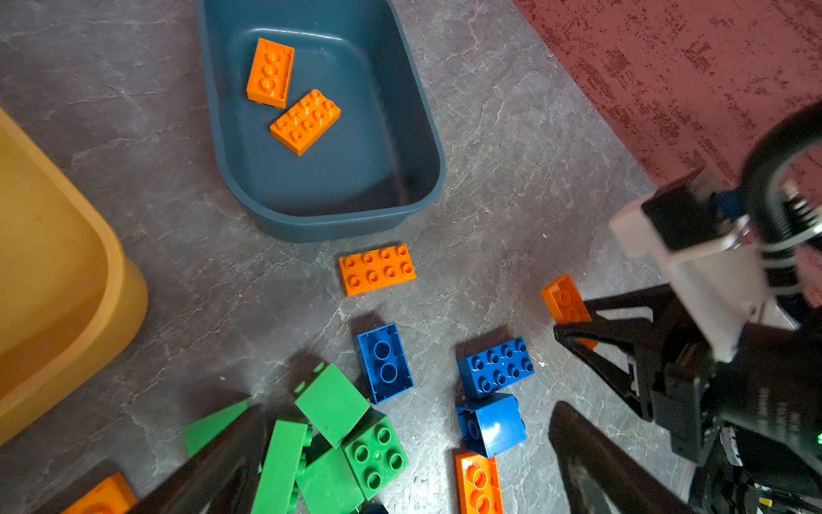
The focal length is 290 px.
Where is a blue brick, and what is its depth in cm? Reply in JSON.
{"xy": [498, 366], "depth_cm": 25.2}
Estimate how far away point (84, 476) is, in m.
0.164
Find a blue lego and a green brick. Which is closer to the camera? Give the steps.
Blue lego: at (383, 363), depth ≈ 22.4 cm
Green brick: at (332, 404), depth ≈ 18.8 cm
Depths: 18.8 < 22.4
Closer: green brick
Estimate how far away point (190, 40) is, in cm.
26.8
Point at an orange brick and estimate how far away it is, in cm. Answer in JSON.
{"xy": [269, 77], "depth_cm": 26.7}
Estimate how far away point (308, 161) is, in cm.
26.8
